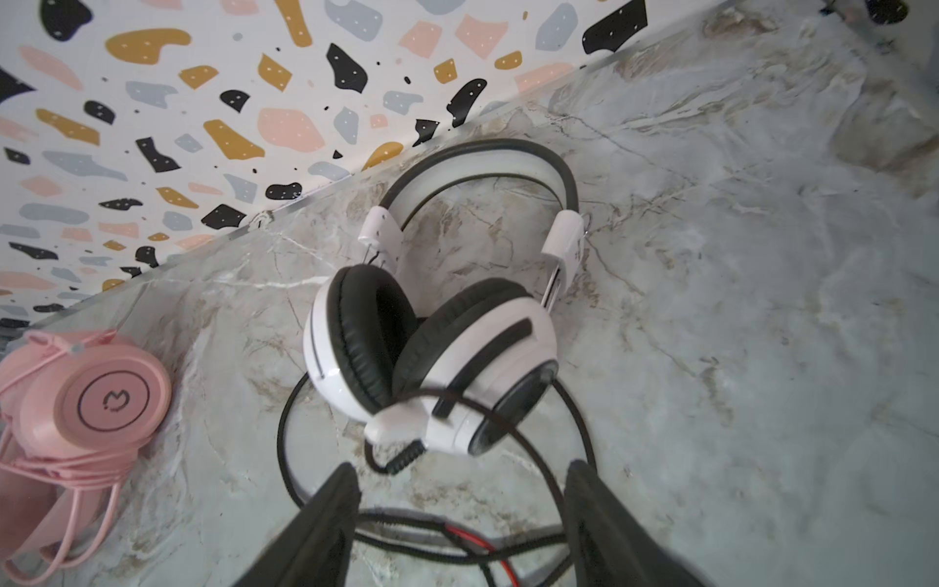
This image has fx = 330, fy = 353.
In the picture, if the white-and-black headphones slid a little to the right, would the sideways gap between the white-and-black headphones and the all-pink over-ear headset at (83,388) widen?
Yes
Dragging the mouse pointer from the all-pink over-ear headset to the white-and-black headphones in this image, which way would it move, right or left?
Right
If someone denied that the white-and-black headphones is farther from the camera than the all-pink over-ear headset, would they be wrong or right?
Right
